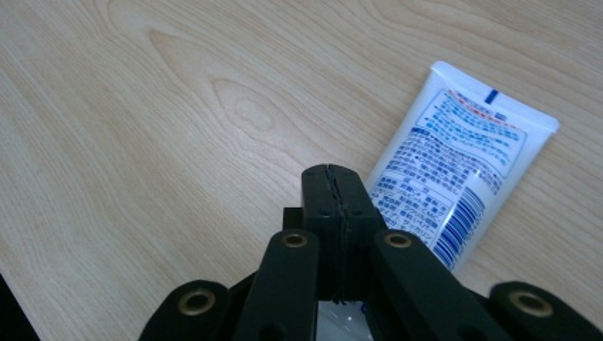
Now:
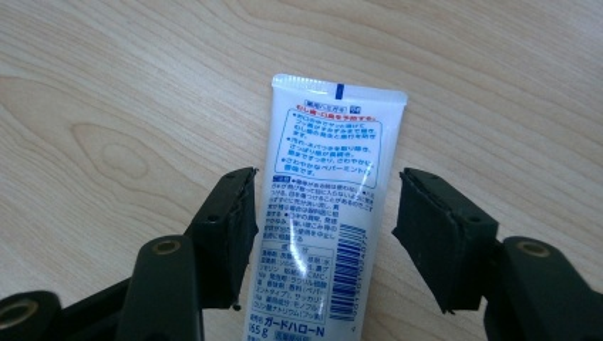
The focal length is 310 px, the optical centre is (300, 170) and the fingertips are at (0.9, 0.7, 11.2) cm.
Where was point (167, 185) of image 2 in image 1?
[289, 141]
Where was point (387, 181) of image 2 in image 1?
[518, 180]
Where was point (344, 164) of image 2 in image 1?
[483, 146]
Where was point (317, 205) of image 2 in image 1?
[448, 163]
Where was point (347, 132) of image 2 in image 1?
[489, 128]
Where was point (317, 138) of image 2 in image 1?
[460, 120]
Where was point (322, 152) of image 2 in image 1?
[461, 131]
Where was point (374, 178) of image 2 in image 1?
[507, 170]
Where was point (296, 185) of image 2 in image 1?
[433, 140]
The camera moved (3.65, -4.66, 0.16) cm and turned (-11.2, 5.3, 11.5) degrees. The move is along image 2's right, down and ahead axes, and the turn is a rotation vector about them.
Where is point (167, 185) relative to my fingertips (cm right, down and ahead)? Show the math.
Match in image 1: (289, 141)
Lens distortion: small
Without the rotation = (289, 141) rotated by (11.2, -5.3, -11.5) degrees = (247, 84)
Shift in y = 84 − 185 = -101 px
Pixels from centre = 84 − 170 = -86 px
Depth = (focal length × move down − pixels from centre × move ahead) ÷ shift = (310 × (-4.66) − (-86) × 0.16) ÷ (-101) = (-1444.6 − (-13.76)) ÷ (-101) = -1430.84 ÷ (-101) = 14.2 cm
Right of the camera = (x − centre x) × depth ÷ focal length = (167 − 300) × 14.2 ÷ 310 = -6.1 cm
Down from the camera = (y − centre y) × depth ÷ focal length = (185 − 170) × 14.2 ÷ 310 = 0.7 cm
Offset = (right, down, depth) − fingertips = (-6.1, 0.7, 14.2) − (0.9, 0.7, 11.2) = (-7.0, 0.0, 3.0) cm
Between the fingers? no
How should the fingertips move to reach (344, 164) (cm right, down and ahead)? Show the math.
Match in image 1: (483, 146)
Lens distortion: small
Without the rotation = (483, 146) rotated by (11.2, -5.3, -11.5) degrees = (439, 53)
Shift in y = 53 − 164 = -111 px
Pixels from centre = 53 − 170 = -117 px
Depth = (focal length × move down − pixels from centre × move ahead) ÷ shift = (310 × (-4.66) − (-117) × 0.16) ÷ (-111) = (-1444.6 − (-18.72)) ÷ (-111) = -1425.88 ÷ (-111) = 12.8 cm
Right of the camera = (x − centre x) × depth ÷ focal length = (344 − 300) × 12.8 ÷ 310 = 1.8 cm
Down from the camera = (y − centre y) × depth ÷ focal length = (164 − 170) × 12.8 ÷ 310 = -0.2 cm
Offset = (right, down, depth) − fingertips = (1.8, -0.2, 12.8) − (0.9, 0.7, 11.2) = (0.9, -0.9, 1.6) cm
Between the fingers? no
